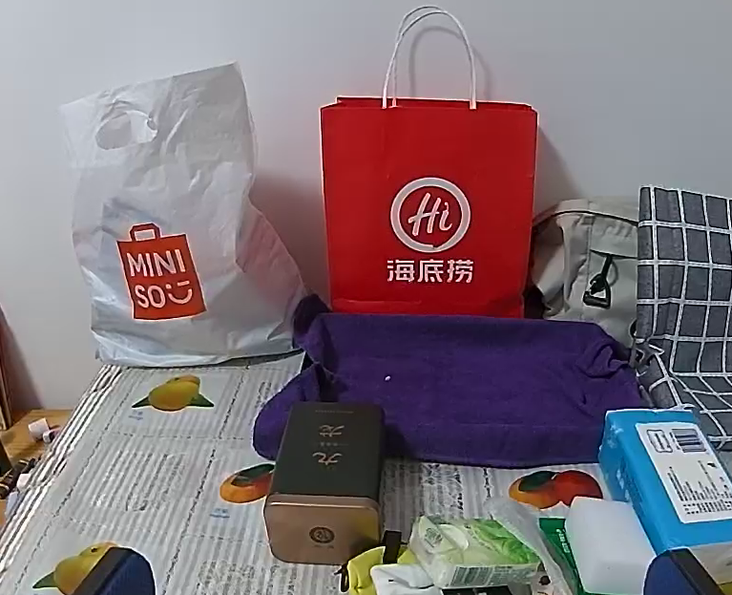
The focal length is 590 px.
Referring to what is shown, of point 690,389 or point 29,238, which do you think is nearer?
point 690,389

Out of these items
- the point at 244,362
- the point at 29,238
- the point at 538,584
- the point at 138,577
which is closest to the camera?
the point at 138,577

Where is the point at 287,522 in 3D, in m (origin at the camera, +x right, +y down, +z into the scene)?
(-0.056, 0.155, 0.385)

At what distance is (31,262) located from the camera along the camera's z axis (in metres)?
0.79

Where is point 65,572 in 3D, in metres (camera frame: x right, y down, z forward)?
(-0.239, 0.203, 0.377)

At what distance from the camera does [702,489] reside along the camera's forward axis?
1.228 ft

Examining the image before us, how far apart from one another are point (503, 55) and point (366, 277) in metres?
0.33

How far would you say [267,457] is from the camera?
0.51m

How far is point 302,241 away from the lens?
2.549 ft

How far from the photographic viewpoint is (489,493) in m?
0.46

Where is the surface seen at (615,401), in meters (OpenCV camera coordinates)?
(0.250, 0.100, 0.545)

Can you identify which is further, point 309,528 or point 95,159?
point 95,159

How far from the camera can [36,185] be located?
2.435 feet

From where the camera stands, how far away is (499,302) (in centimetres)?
67.0

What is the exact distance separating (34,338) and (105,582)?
2.948 ft

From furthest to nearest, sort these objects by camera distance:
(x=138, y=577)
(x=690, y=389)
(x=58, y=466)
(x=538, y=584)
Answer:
(x=690, y=389) > (x=58, y=466) > (x=538, y=584) > (x=138, y=577)

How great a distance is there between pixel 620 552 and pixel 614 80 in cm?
58.6

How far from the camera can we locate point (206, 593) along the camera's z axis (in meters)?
0.37

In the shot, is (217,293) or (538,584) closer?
(538,584)

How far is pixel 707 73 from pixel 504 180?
367 mm

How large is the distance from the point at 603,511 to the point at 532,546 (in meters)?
0.06

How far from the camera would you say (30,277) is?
2.618 feet

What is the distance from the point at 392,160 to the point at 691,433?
396 mm
